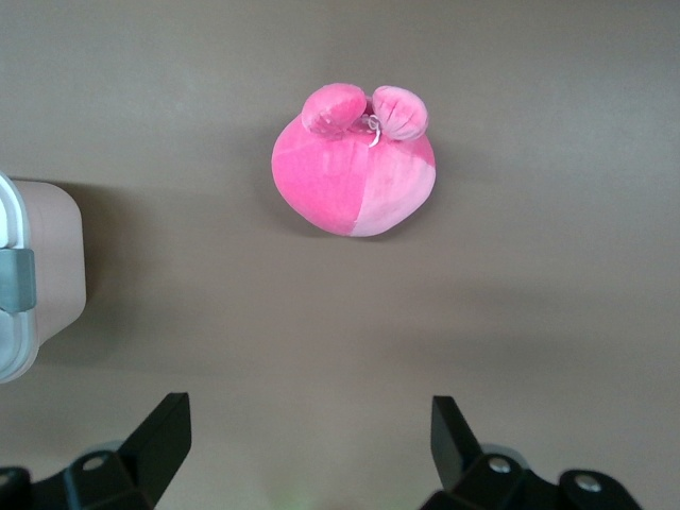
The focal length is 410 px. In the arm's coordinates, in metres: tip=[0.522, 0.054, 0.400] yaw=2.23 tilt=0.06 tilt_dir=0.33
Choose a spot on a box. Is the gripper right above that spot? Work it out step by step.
Box: at (37, 282)
Going straight down, the gripper lands at: (337, 250)
Offset right in the image ≈ -0.324 m
Offset up in the image ≈ -0.013 m
Image right, in the arm's axes = (cos(yaw), sin(yaw)) = (cos(2.23), sin(2.23)) = (-0.612, 0.790)
Image up, in the arm's axes = (-sin(yaw), cos(yaw)) = (-0.790, -0.612)
Move = offset right × image right + offset up × image up = -0.324 × (-0.612, 0.790) + (-0.013) × (-0.790, -0.612) = (0.209, -0.248) m
New position = tip + move = (0.522, 0.054) + (0.209, -0.248) = (0.731, -0.194) m
Length of the move = √(0.209² + (-0.248)²) = 0.324 m
Lined up (within 0.02 m)? 0.324 ≥ 0.02, so no
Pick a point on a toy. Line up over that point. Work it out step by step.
Toy: at (355, 160)
Going straight down, the gripper lands at: (337, 250)
Offset right in the image ≈ 0.022 m
Offset up in the image ≈ 0.111 m
Image right, in the arm's axes = (cos(yaw), sin(yaw)) = (cos(2.23), sin(2.23)) = (-0.612, 0.790)
Image up, in the arm's axes = (-sin(yaw), cos(yaw)) = (-0.790, -0.612)
Move = offset right × image right + offset up × image up = 0.022 × (-0.612, 0.790) + 0.111 × (-0.790, -0.612) = (-0.101, -0.051) m
New position = tip + move = (0.522, 0.054) + (-0.101, -0.051) = (0.421, 0.003) m
Length of the move = √((-0.101)² + (-0.051)²) = 0.113 m
Lined up to begin with (within 0.02 m)? 0.113 ≥ 0.02, so no
